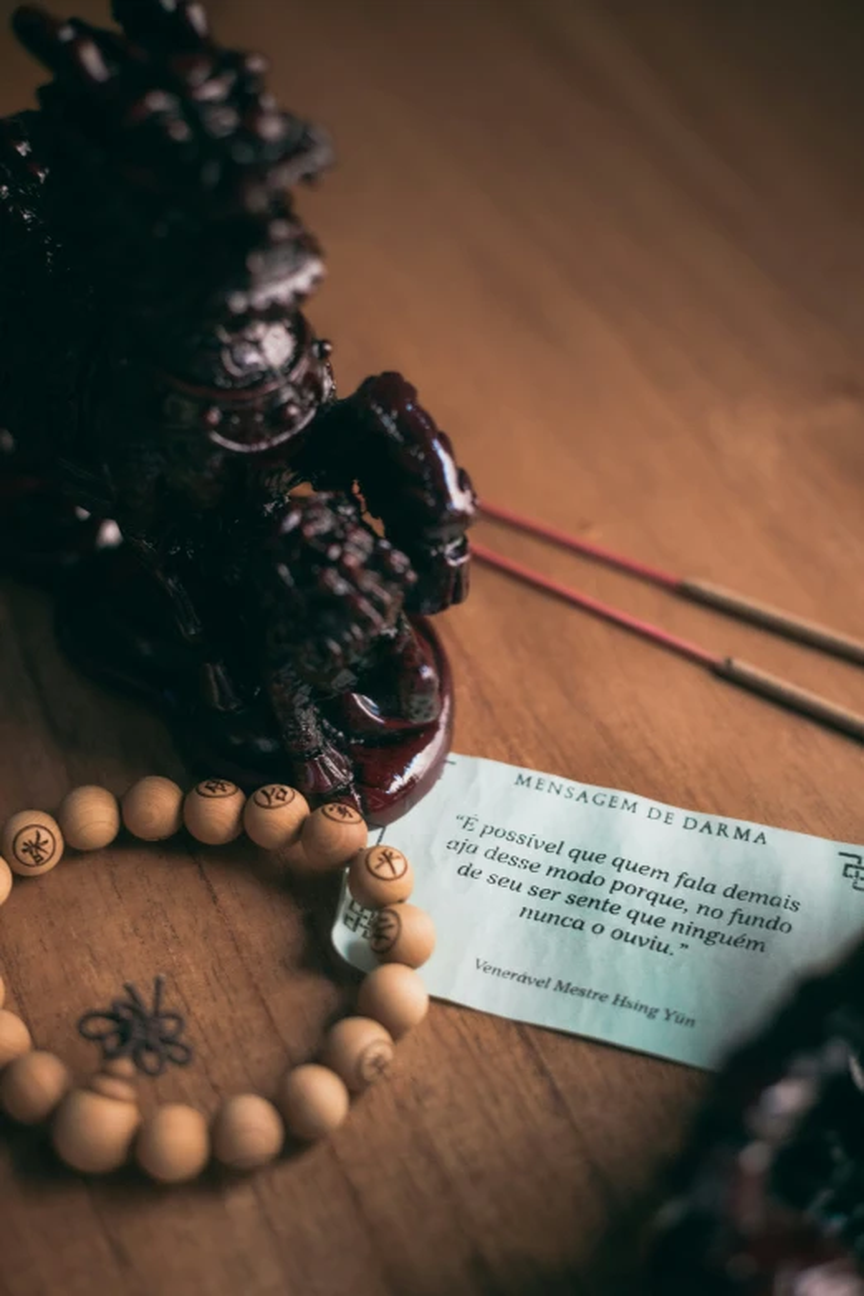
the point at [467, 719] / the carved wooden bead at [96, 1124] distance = 9.6 cm
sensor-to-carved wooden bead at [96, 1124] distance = 27.4 cm
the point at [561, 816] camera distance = 31.9 cm
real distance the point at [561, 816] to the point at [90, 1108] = 8.9 cm
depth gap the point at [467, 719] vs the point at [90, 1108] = 5.8 cm
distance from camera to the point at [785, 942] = 30.2 cm
